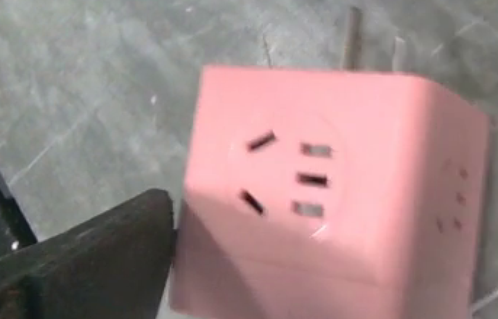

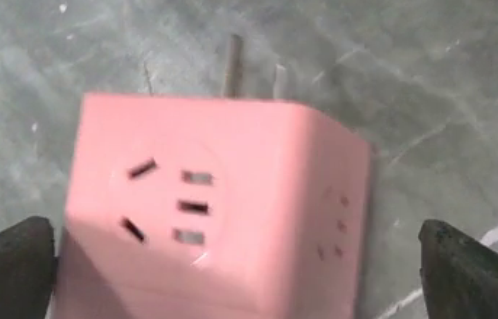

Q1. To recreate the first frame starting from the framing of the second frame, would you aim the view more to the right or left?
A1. left

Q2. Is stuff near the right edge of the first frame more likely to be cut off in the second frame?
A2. no

